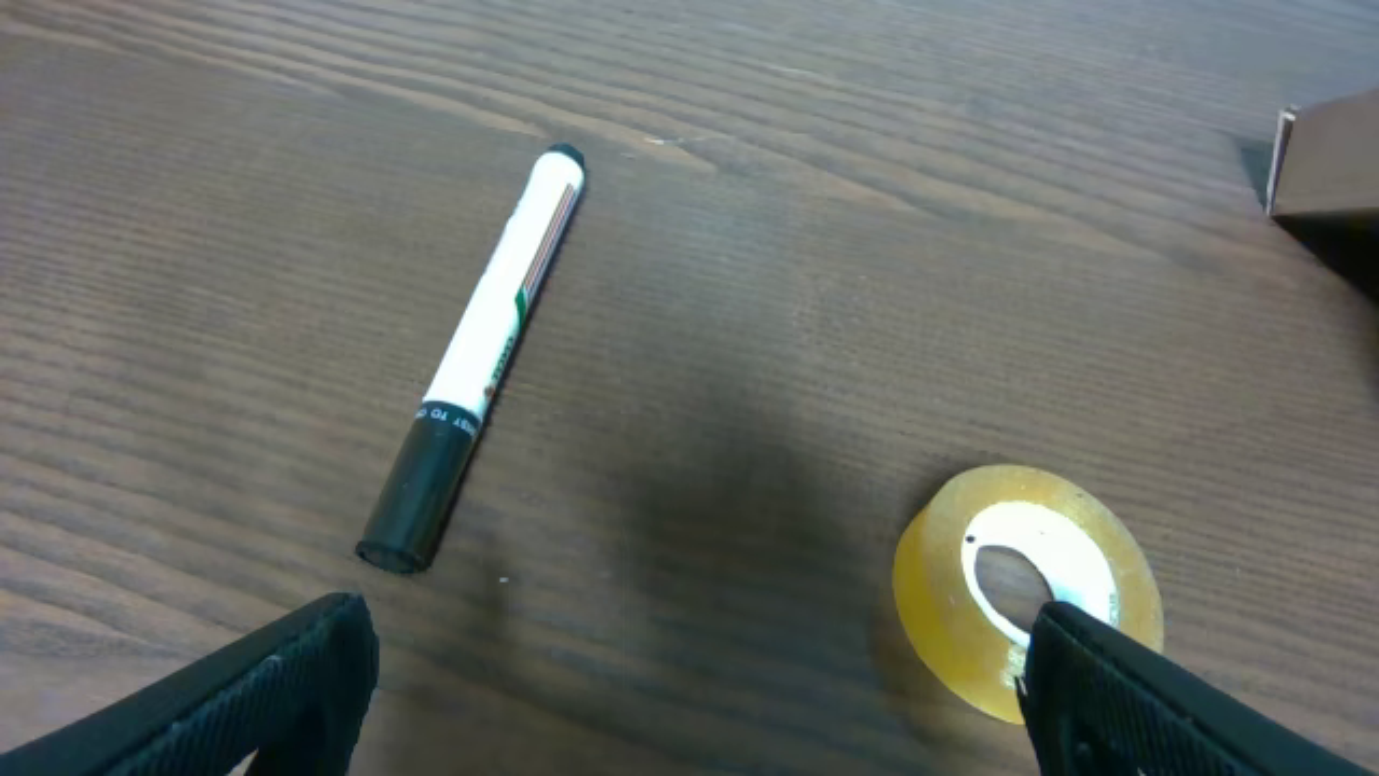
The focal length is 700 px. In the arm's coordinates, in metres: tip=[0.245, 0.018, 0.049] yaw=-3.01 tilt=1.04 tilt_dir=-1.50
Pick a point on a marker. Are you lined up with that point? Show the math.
Marker: at (399, 542)
Spot straight below the gripper: (657, 713)
Error right in the image ≈ -0.059 m
Error up in the image ≈ 0.032 m
Image right, in the arm's axes = (cos(yaw), sin(yaw)) = (cos(-3.01), sin(-3.01)) = (-0.991, -0.131)
Image up, in the arm's axes = (-sin(yaw), cos(yaw)) = (0.131, -0.991)
Move = error right × image right + error up × image up = -0.059 × (-0.991, -0.131) + 0.032 × (0.131, -0.991) = (0.063, -0.024) m
Target = tip + move = (0.245, 0.018) + (0.063, -0.024) = (0.308, -0.006) m
Distance to move = √(0.063² + (-0.024)²) = 0.067 m
Lined up (within 0.02 m)? 0.067 ≥ 0.02, so no
